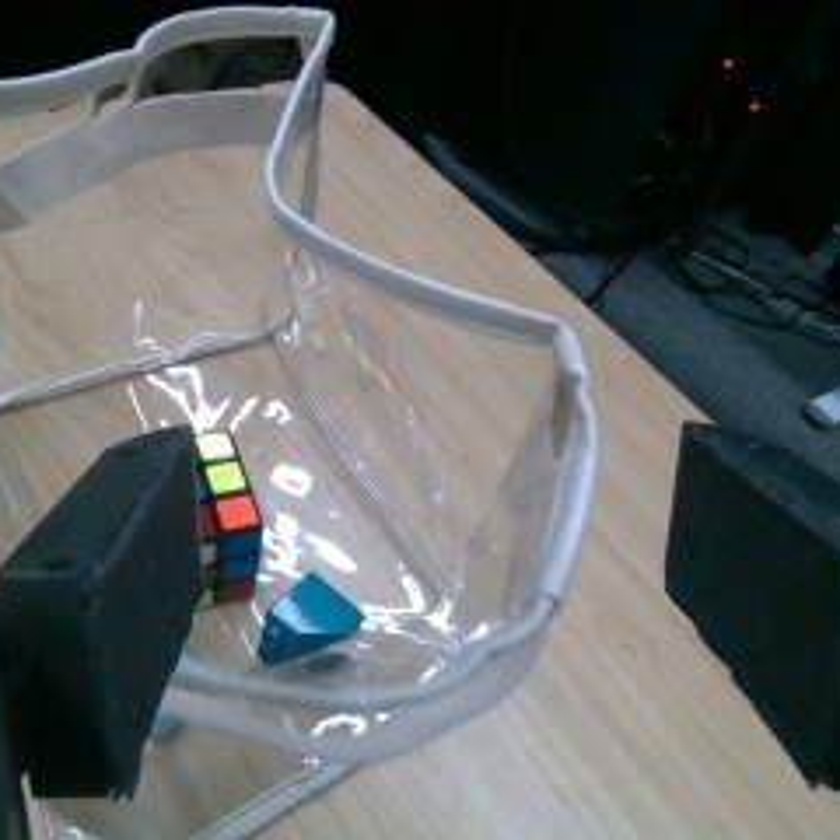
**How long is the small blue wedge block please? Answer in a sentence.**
The estimated length of the small blue wedge block is 44 millimetres.

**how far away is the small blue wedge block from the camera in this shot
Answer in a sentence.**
The camera's distance to the small blue wedge block comes out to 315 millimetres.

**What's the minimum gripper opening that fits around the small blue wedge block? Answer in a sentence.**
The real-world width of the small blue wedge block is close to 28 millimetres.

